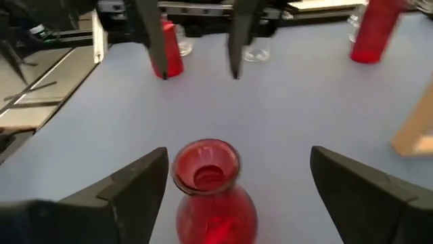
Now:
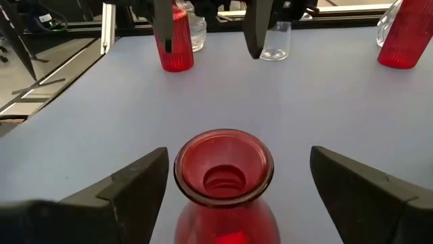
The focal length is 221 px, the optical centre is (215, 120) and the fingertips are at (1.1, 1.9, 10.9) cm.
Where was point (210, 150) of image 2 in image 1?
[197, 155]
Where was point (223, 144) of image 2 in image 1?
[206, 150]
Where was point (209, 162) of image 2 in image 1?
[197, 164]
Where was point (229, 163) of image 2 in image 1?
[211, 164]
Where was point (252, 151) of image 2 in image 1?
[226, 154]
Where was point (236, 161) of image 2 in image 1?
[216, 162]
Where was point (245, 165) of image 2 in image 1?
[222, 164]
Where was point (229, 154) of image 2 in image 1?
[210, 157]
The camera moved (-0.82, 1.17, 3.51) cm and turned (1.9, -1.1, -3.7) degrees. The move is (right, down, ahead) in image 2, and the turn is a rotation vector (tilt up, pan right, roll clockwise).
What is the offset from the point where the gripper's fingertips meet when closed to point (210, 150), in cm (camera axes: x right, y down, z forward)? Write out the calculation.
Match in image 1: (197, 155)
Lens distortion: small, but the shift is too small to rely on once the turn is undone
Estimated depth ~ 10.5 cm
Right of the camera = (x - centre x) * depth / focal length = (210 - 215) * 10.5 / 221 = -0.2 cm
Down from the camera = (y - centre y) * depth / focal length = (150 - 120) * 10.5 / 221 = 1.4 cm
Offset = (right, down, depth) - fingertips = (-0.2, 1.4, 10.5) - (1.1, 1.9, 10.9) = (-1.3, -0.5, -0.4) cm
Would closing now pinch that exact spot? yes
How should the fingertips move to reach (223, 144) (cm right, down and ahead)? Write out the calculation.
Match in image 1: (206, 150)
Lens distortion: small
Corrected for the turn = (206, 150) rotated by (-1.9, 1.1, 3.7) degrees = (208, 157)
Shift in x = 208 - 223 = -15 px
Pixels from centre = 208 - 215 = -7 px
Depth = (focal length * move right - pixels from centre * move ahead) / shift = (221 * (-0.82) - (-7) * 3.51) / (-15) = (-181.22 - (-24.57)) / (-15) = -156.65 / (-15) = 10.4 cm
Right of the camera = (x - centre x) * depth / focal length = (223 - 215) * 10.4 / 221 = 0.4 cm
Down from the camera = (y - centre y) * depth / focal length = (144 - 120) * 10.4 / 221 = 1.1 cm
Offset = (right, down, depth) - fingertips = (0.4, 1.1, 10.4) - (1.1, 1.9, 10.9) = (-0.7, -0.8, -0.5) cm
Would closing now pinch that exact spot? yes
